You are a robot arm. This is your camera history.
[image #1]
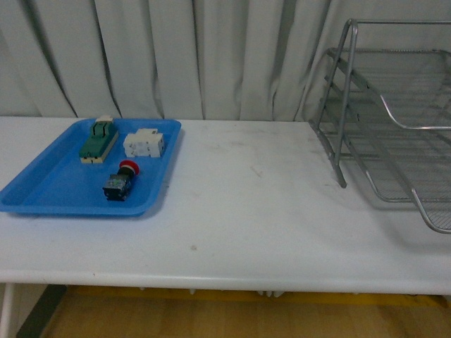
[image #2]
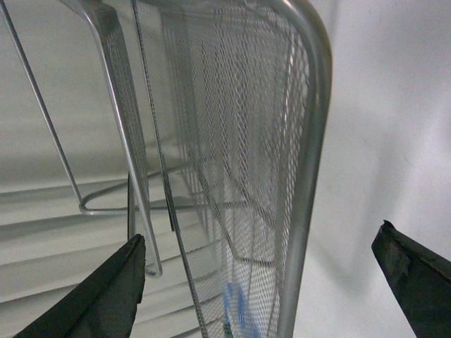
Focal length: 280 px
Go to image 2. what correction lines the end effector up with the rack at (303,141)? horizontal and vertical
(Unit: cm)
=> 1.6 right and 3.5 up
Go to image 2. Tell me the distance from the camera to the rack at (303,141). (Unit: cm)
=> 8.6
